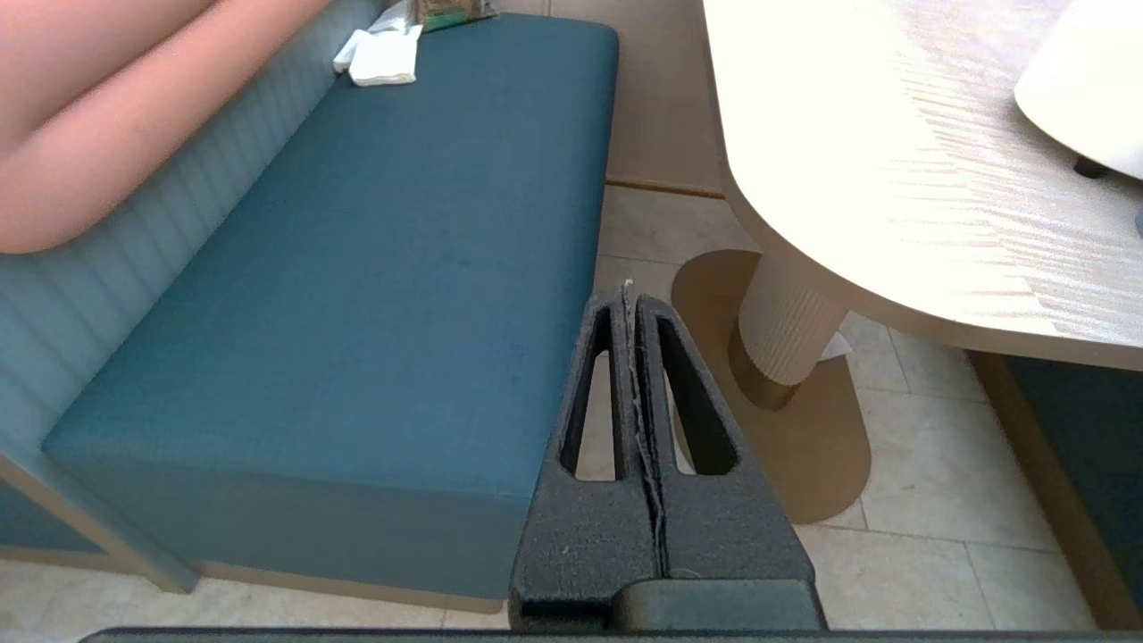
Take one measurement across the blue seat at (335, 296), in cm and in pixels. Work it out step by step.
Actual size ≈ 82.5 cm
Edge pixels: (262, 568), (392, 87)
Size in the image = √((392 − 262)² + (568 − 87)²) = 498 px
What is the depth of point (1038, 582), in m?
1.002
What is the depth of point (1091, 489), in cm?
98.1
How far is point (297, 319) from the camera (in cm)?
69.8
